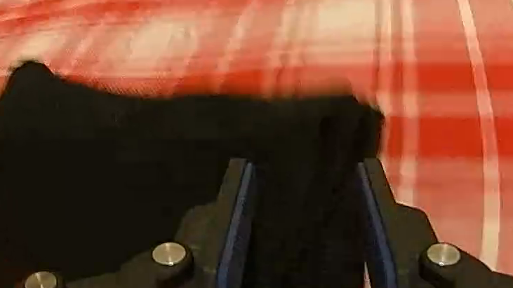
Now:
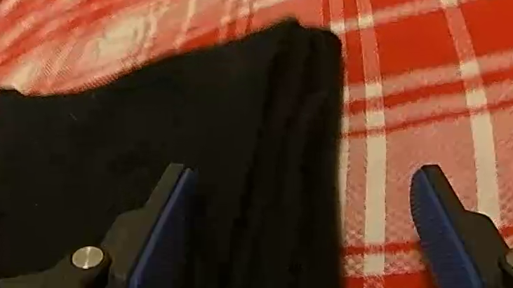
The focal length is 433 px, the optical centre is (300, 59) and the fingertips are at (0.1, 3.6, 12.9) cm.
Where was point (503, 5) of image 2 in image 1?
out of view
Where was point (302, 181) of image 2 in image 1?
[344, 248]
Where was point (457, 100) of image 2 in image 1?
[476, 196]
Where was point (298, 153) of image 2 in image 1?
[343, 222]
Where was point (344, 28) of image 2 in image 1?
[389, 100]
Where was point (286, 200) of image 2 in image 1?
[332, 250]
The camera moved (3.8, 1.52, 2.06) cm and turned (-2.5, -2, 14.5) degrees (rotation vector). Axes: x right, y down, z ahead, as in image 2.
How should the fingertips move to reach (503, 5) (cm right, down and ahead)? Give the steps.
Same point in image 1: out of view, so can't triangulate
Depth ≈ 17.3 cm
Right of the camera ≈ 8.8 cm
Down from the camera ≈ -2.4 cm
Offset = (right, down, depth) - fingertips = (8.8, -2.4, 17.3) - (0.1, 3.6, 12.9) = (8.7, -6.0, 4.4) cm
If I closed now, would that point be between the fingertips? no
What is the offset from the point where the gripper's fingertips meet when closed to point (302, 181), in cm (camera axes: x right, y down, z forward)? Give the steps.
Same point in image 1: (344, 248)
Lens distortion: large, but it mostly cancels out here
Without the rotation = (344, 248) rotated by (2.5, 2, -14.5) degrees = (401, 209)
Disparity in x = 401 - 302 = 99 px
Pixels from centre = 401 - 300 = 101 px
Depth = (focal length * move right - pixels from centre * move ahead) / disparity = (433 * 3.8 - 101 * 2.06) / 99 = (1645.4 - 208.06) / 99 = 1437.34 / 99 = 14.5 cm
Right of the camera = (x - centre x) * depth / focal length = (302 - 300) * 14.5 / 433 = 0.1 cm
Down from the camera = (y - centre y) * depth / focal length = (181 - 59) * 14.5 / 433 = 4.1 cm
Offset = (right, down, depth) - fingertips = (0.1, 4.1, 14.5) - (0.1, 3.6, 12.9) = (0.0, 0.5, 1.6) cm
If I closed now, would that point be between the fingertips? maybe
